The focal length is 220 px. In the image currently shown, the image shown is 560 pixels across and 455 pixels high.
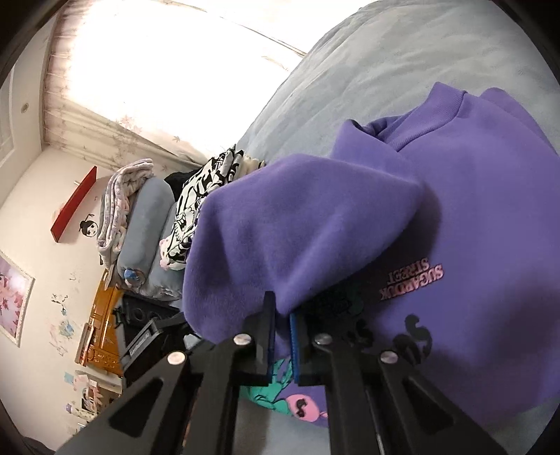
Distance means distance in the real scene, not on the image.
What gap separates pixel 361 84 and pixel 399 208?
366 millimetres

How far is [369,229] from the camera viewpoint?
10.8 cm

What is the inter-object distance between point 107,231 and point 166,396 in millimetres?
1149

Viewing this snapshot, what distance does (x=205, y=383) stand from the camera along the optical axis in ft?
0.176

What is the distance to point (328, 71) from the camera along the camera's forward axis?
461 millimetres

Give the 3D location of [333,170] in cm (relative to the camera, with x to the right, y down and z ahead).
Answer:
(3.2, -4.3, 12.2)

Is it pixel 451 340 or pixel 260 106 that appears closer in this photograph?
pixel 451 340

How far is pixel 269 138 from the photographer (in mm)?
652

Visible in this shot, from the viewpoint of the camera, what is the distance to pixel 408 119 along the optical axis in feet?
0.554

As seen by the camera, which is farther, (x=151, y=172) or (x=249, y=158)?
(x=151, y=172)

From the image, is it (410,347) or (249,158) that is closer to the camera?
(410,347)

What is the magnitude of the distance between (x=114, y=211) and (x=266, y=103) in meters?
1.058

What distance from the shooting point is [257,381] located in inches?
2.60

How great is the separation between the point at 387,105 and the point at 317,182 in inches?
9.25

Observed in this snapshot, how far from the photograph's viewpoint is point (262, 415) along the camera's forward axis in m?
0.193

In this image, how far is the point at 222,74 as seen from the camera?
36.83 inches

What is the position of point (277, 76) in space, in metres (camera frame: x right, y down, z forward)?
(-0.018, -0.940, 0.957)
